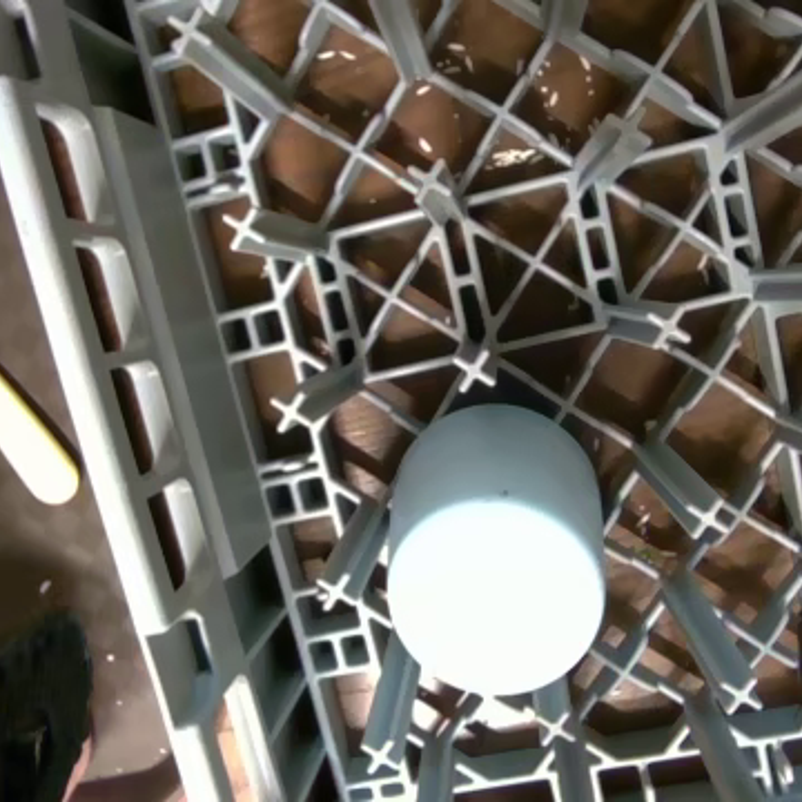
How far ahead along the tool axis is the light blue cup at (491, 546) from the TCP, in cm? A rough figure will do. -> 8 cm
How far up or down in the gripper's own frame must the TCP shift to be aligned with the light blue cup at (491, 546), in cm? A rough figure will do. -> Down: 4 cm
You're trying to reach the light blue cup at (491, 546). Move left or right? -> Right
